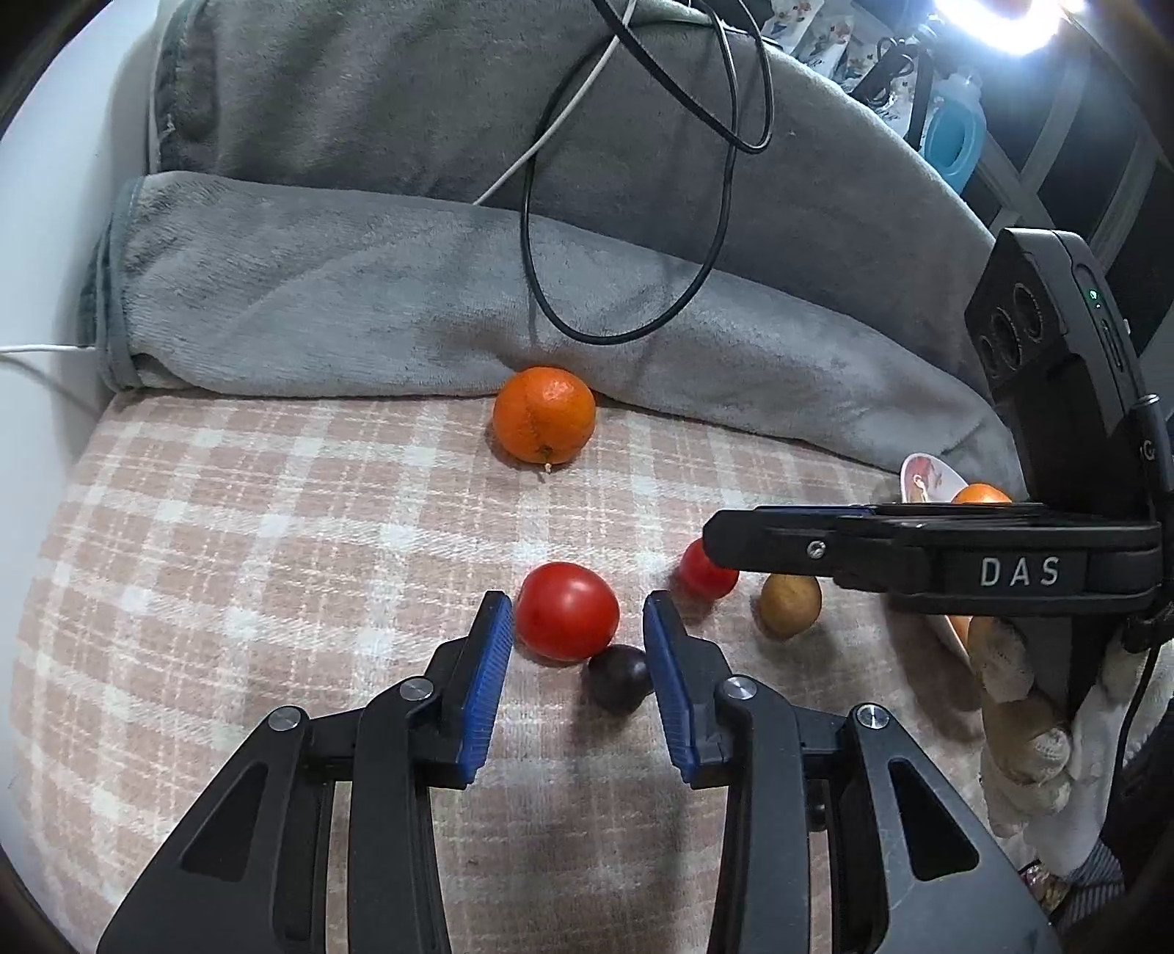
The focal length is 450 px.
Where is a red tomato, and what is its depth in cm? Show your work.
Pixel: (564, 610)
Endpoints: (518, 594), (615, 631)
Apparent size = √((615 − 518)² + (631 − 594)²) = 104 px
Physical size ≈ 3.2 cm
Depth = focal length × physical size / apparent size = 450 × 3.2 / 104 = 13.8 cm
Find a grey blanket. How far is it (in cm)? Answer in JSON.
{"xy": [226, 286], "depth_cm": 13.6}
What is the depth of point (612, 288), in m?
0.184
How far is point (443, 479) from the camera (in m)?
0.170
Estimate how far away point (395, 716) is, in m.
0.070
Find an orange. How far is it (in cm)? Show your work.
Pixel: (544, 412)
Endpoints: (494, 403), (593, 427)
Apparent size = √((593 − 494)² + (427 − 403)²) = 102 px
Physical size ≈ 4.0 cm
Depth = focal length × physical size / apparent size = 450 × 4.0 / 102 = 17.6 cm
